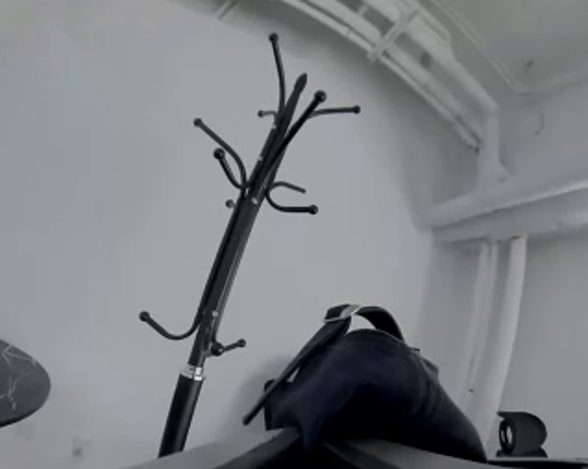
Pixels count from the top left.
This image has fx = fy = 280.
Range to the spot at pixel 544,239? about 1.29 metres
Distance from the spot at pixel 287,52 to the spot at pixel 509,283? about 1.84 metres
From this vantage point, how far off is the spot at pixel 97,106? about 1.12 metres
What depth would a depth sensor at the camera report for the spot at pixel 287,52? about 1.63 metres
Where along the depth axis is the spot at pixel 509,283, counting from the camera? about 1.26 metres
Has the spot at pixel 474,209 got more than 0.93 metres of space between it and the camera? yep
